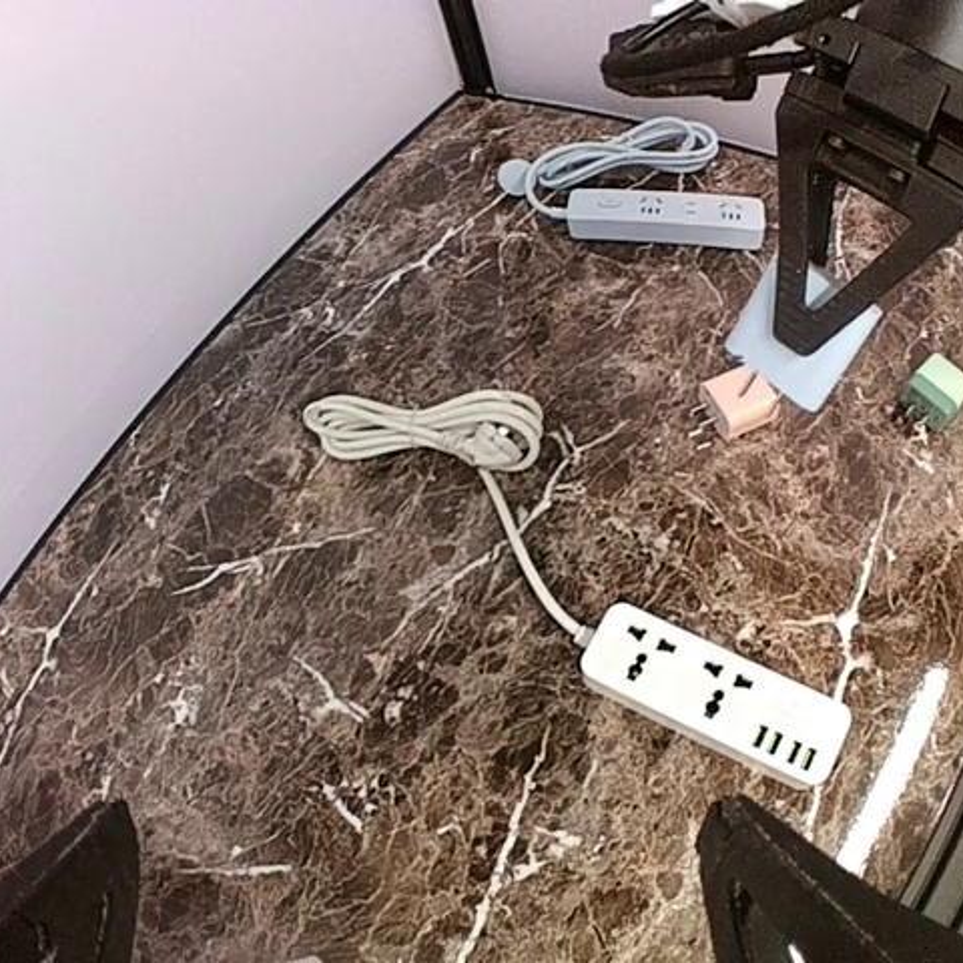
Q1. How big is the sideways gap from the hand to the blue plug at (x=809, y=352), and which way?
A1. 12.6 centimeters to the right.

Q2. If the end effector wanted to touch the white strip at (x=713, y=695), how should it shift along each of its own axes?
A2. 16.2 centimeters to the right / 15.7 centimeters down / 20.3 centimeters forward.

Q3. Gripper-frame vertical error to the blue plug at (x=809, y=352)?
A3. 4.7 centimeters up.

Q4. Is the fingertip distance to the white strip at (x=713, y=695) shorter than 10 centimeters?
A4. No.

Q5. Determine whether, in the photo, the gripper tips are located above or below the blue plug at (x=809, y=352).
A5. Below.

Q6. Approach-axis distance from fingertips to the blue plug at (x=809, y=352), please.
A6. 13.4 centimeters.

